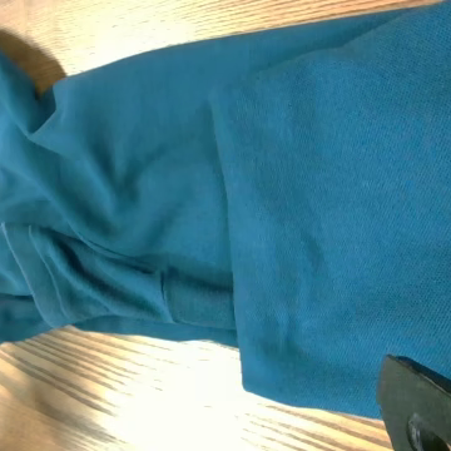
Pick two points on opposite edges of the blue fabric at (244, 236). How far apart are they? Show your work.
True size: about 20.3 cm
Edges: (241, 35), (247, 388)
Apparent size = sqrt((247 - 241)^2 + (388 - 35)^2) = 353 px
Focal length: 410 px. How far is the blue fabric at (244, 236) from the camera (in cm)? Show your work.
Distance = focal length * true size / apparent size = 410 * 20.3 / 353 = 23.6 cm
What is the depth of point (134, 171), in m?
0.277
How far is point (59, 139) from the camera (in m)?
0.287
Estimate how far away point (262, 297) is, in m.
0.226
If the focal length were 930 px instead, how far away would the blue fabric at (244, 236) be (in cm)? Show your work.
Distance = focal length * true size / apparent size = 930 * 20.3 / 353 = 53.5 cm
